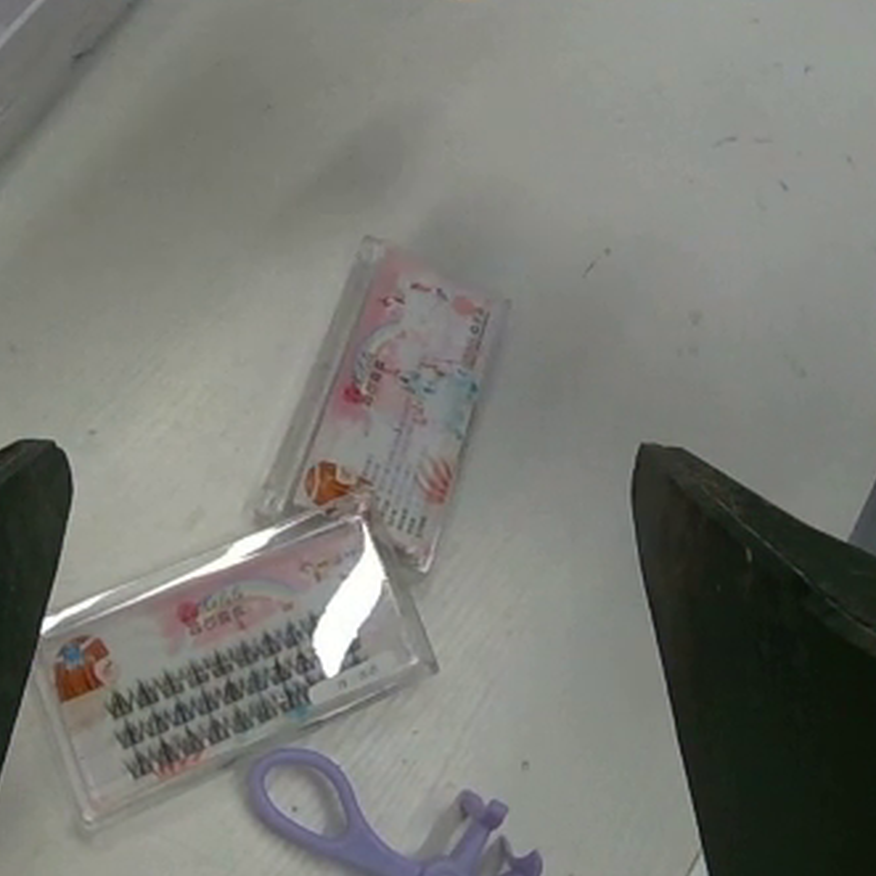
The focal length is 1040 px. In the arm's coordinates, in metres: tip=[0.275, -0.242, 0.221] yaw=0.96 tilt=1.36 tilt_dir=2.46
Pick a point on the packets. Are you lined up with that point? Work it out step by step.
Packets: at (239, 678)
Going straight down, the gripper lands at: (155, 678)
Gap right in the image ≈ 0.025 m
Gap up in the image ≈ 0.002 m
Image right, in the arm's axes = (cos(yaw), sin(yaw)) = (cos(0.96), sin(0.96)) = (0.574, 0.819)
Image up, in the arm's axes = (-sin(yaw), cos(yaw)) = (-0.819, 0.574)
Move = gap right × image right + gap up × image up = 0.025 × (0.574, 0.819) + 0.002 × (-0.819, 0.574) = (0.013, 0.022) m
New position = tip + move = (0.275, -0.242) + (0.013, 0.022) = (0.288, -0.220) m
Distance to move = √(0.013² + 0.022²) = 0.026 m
Lined up (within 0.02 m)? 0.026 ≥ 0.02, so no
